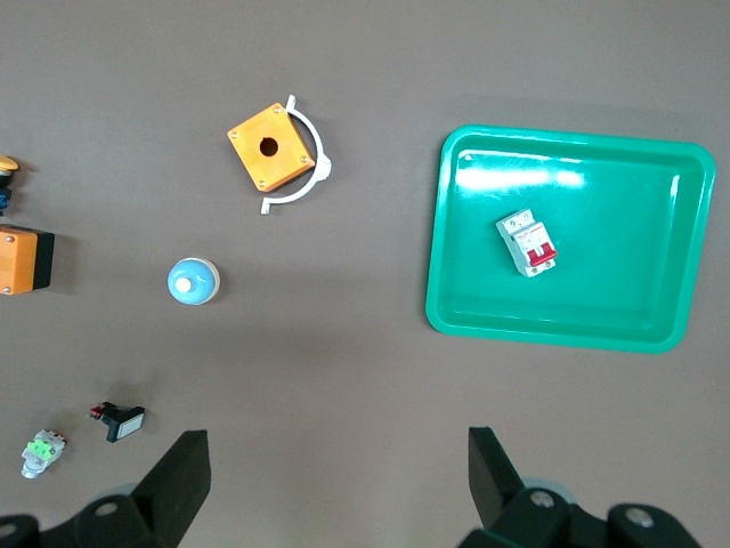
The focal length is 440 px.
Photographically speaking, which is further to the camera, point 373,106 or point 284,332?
point 284,332

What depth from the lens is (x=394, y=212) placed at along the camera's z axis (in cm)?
57.8

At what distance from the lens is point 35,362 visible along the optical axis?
0.627 metres

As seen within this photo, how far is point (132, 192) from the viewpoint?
1.926 ft

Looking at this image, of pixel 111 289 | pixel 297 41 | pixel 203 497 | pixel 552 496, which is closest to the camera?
pixel 552 496

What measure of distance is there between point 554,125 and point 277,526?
2.226ft

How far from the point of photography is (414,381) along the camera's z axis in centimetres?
60.8

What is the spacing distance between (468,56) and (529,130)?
0.122 meters

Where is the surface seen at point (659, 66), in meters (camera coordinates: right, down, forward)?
(0.359, -0.257, 0.537)

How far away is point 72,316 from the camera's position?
2.018 feet

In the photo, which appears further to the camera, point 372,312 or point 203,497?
point 372,312

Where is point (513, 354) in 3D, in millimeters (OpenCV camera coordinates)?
(198, 106, 596)

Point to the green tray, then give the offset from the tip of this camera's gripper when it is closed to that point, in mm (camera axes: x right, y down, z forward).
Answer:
(456, 308), offset (130, -16, 426)

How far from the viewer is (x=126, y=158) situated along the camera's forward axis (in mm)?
581

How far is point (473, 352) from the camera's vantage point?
1.963ft

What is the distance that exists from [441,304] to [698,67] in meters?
0.426

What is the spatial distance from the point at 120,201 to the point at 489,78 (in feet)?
1.669

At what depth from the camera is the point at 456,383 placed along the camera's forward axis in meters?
0.605
